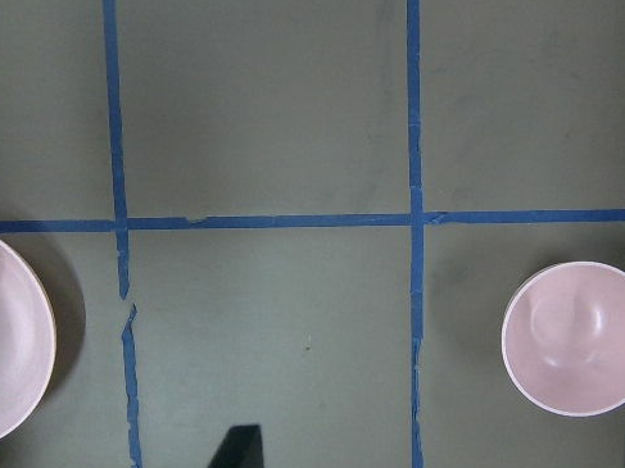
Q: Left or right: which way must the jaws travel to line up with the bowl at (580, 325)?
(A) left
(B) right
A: B
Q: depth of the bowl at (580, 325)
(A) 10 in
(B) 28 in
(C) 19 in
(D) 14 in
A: C
